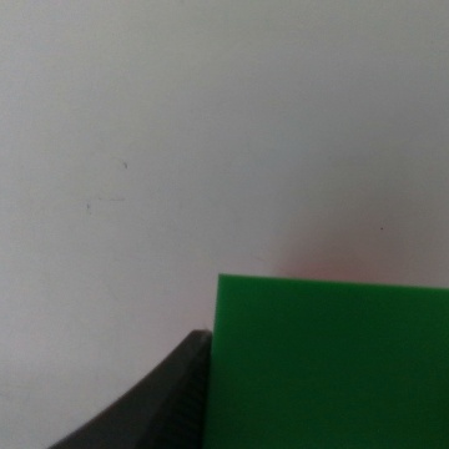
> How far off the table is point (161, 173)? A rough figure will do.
0 centimeters
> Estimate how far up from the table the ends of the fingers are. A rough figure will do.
9 centimeters
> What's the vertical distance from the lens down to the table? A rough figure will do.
21 centimeters
